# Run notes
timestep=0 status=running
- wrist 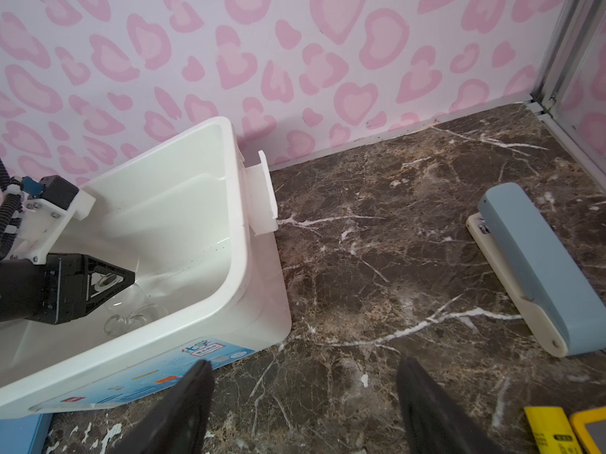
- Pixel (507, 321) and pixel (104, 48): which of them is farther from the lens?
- Pixel (104, 48)
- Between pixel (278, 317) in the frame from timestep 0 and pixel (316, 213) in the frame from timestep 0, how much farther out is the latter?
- ~12.6 cm
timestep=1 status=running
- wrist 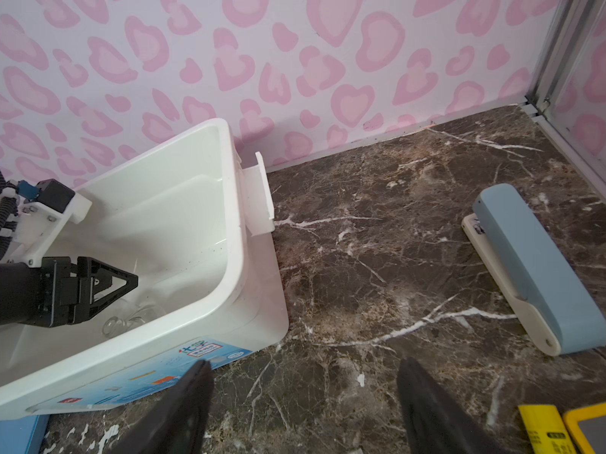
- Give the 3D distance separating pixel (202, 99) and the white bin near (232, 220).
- ~31.9 cm
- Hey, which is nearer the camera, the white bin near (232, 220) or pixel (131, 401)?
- The white bin near (232, 220)
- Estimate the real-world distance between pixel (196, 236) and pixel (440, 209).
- ~36.4 cm
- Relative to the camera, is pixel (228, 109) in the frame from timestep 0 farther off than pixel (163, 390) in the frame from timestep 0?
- Yes
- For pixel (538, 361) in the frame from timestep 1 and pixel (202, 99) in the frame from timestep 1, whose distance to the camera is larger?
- Pixel (202, 99) in the frame from timestep 1
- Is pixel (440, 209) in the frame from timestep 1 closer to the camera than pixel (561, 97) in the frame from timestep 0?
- Yes
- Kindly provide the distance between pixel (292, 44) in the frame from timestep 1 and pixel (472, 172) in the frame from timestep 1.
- ~30.8 cm
